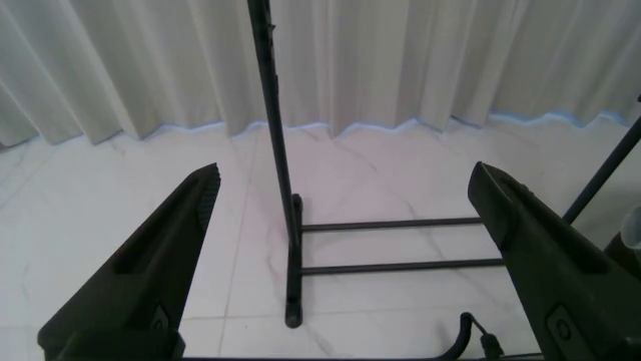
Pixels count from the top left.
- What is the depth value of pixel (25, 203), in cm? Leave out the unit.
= 105.8
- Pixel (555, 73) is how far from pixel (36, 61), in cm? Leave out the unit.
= 186.8
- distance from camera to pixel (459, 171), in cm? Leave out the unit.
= 113.3
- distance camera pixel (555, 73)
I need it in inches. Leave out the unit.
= 47.6
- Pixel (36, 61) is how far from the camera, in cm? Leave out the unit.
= 109.5
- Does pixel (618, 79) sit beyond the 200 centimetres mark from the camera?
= No.
